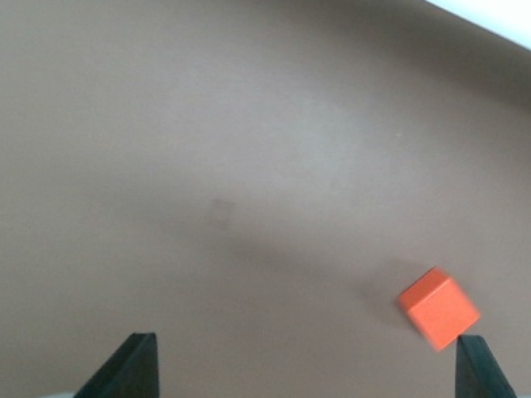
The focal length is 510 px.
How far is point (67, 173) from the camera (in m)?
0.485
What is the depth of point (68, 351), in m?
0.483
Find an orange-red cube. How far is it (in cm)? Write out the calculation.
Position in the image: (436, 305)
Opposite edges: (416, 326), (461, 289)
Apparent size = sqrt((461 - 416)**2 + (326 - 289)**2) = 58 px
Actual size ~ 5.5 cm
Distance from the camera = focal length * actual size / apparent size = 510 * 5.5 / 58 = 48.4 cm
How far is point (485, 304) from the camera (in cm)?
52.4
